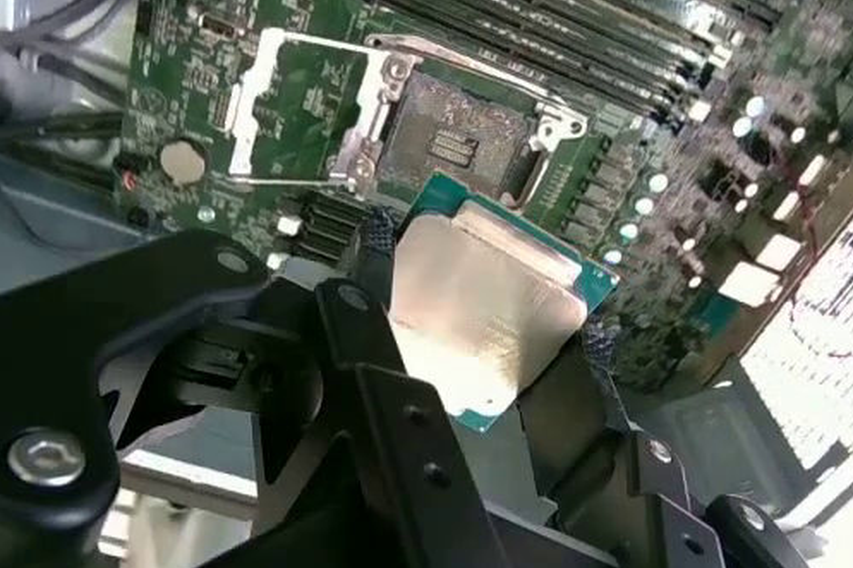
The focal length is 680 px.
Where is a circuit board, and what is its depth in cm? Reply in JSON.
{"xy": [579, 81], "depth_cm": 28.9}
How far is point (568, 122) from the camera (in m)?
0.299
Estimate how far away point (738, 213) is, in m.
0.323
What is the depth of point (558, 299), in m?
0.143
